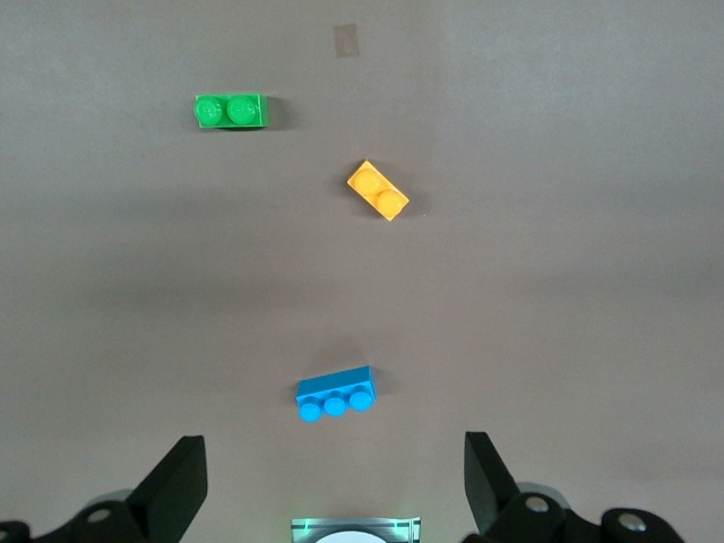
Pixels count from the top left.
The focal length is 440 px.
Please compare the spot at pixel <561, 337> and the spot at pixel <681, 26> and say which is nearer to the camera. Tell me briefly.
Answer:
Pretty sure it's the spot at pixel <681, 26>.
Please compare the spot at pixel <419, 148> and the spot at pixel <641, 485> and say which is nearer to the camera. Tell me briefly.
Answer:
Pretty sure it's the spot at pixel <419, 148>.
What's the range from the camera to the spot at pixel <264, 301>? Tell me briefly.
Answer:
Estimated at 0.538 m.
